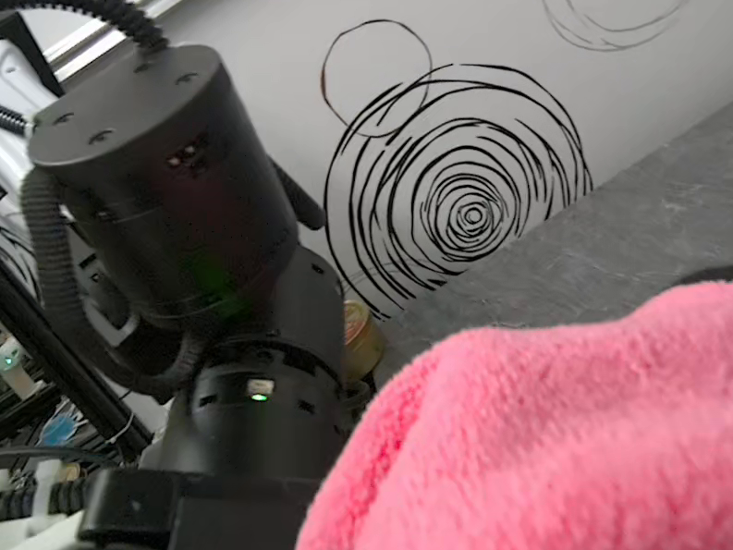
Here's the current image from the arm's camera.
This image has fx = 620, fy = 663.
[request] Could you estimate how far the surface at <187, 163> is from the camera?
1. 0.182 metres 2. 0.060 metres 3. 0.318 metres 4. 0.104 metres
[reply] 1
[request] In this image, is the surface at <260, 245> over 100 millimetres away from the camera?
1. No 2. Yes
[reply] 2
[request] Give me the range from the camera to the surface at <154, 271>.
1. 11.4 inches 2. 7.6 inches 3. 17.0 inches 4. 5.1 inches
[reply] 2
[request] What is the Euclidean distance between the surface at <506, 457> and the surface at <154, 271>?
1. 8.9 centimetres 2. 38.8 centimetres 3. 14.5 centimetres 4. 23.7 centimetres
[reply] 3
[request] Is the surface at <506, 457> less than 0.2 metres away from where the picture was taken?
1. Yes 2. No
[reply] 1
